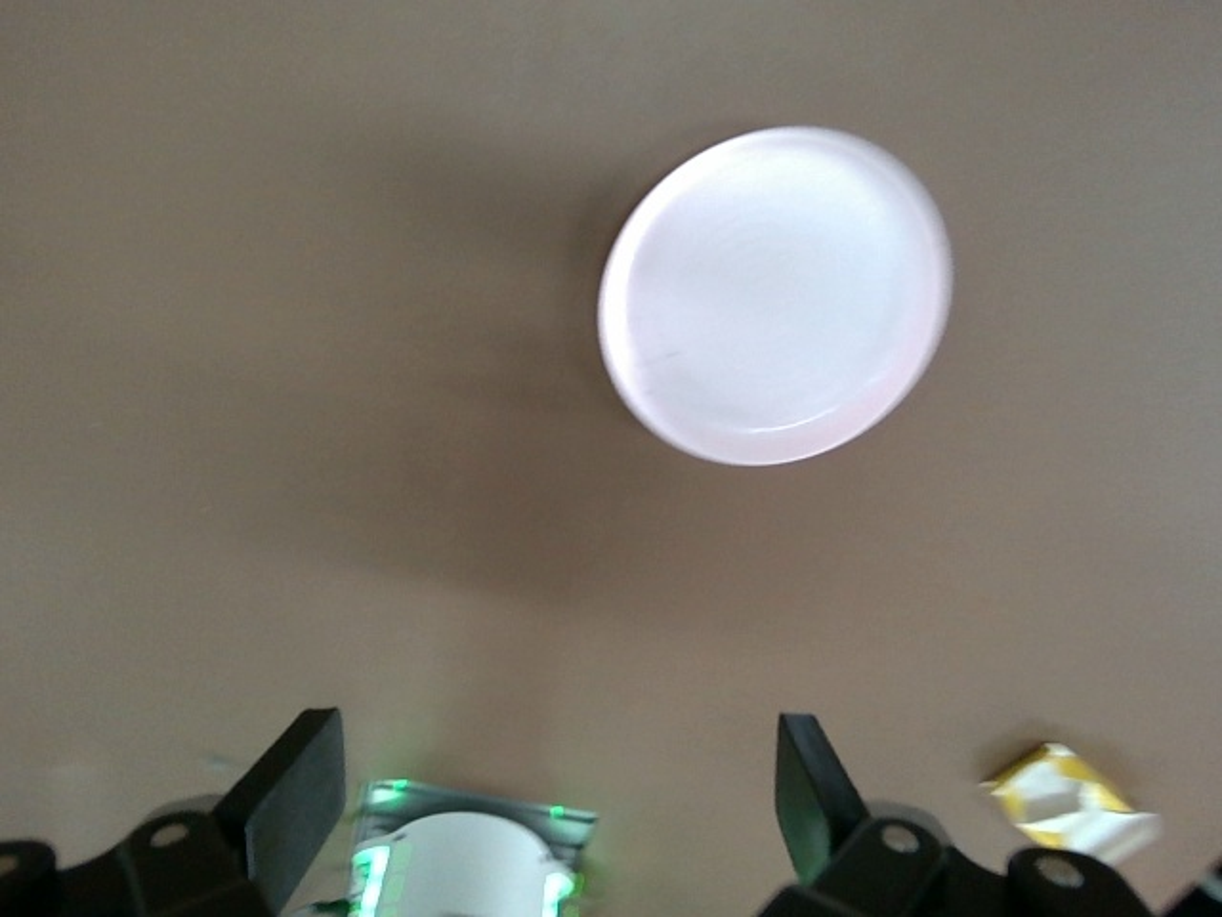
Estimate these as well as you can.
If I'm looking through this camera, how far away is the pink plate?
~16.2 inches
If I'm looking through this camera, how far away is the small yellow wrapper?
~23.5 inches
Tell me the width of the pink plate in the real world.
~7.4 inches
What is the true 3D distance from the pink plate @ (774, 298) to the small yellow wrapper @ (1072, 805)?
~19.8 inches
